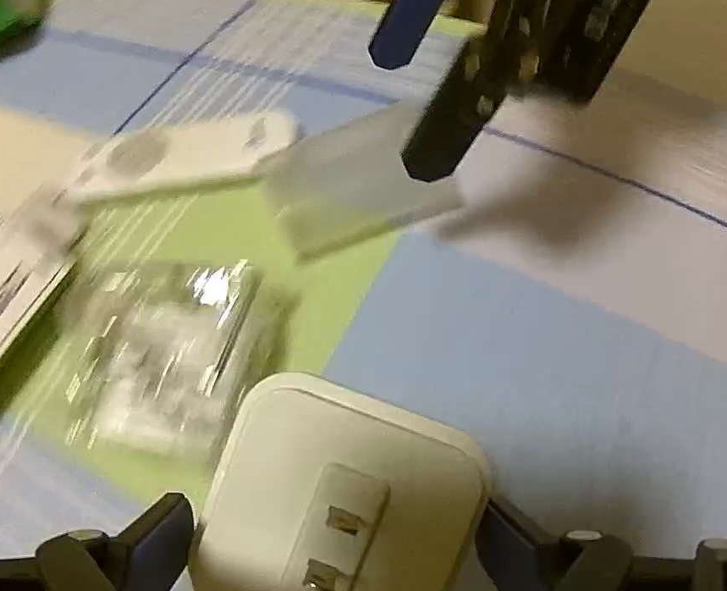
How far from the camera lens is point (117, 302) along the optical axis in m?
0.251

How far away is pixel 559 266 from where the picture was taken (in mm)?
255

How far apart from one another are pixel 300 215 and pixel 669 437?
17.9cm

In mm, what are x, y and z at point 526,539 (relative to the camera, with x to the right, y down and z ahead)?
(30, 44, 107)

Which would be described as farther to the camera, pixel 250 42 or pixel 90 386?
pixel 250 42

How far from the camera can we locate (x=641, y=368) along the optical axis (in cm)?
22.7

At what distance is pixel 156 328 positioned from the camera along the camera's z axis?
24.0 centimetres

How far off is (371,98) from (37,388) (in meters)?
0.216

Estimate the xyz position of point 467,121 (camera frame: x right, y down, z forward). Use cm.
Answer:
(3.2, -5.3, 18.6)

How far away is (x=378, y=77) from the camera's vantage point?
1.086 ft

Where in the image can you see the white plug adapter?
(338, 514)

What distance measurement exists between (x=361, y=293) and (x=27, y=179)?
0.202 metres

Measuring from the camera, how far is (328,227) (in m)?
0.273

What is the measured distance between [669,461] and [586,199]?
0.409 feet

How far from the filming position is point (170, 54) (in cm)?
36.1

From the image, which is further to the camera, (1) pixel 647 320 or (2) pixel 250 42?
(2) pixel 250 42

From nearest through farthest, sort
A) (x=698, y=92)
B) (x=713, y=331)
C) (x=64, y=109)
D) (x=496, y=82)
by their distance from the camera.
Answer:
(x=496, y=82) < (x=713, y=331) < (x=64, y=109) < (x=698, y=92)

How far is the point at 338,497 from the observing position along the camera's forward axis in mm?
125
